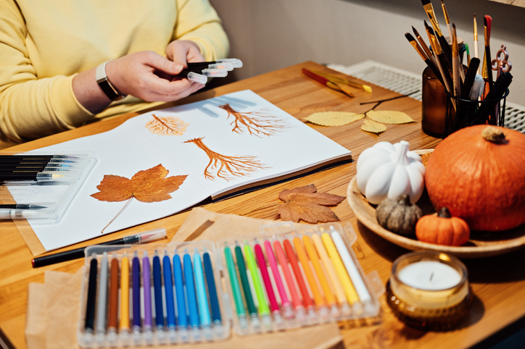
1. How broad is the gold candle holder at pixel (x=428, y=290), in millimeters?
81 mm
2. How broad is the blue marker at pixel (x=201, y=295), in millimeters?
8 mm
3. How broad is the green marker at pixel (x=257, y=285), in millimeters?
8 mm
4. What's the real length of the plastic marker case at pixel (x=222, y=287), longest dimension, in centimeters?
30.6 cm
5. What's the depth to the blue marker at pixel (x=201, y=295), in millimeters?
649 mm
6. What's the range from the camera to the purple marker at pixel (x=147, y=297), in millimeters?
647 mm
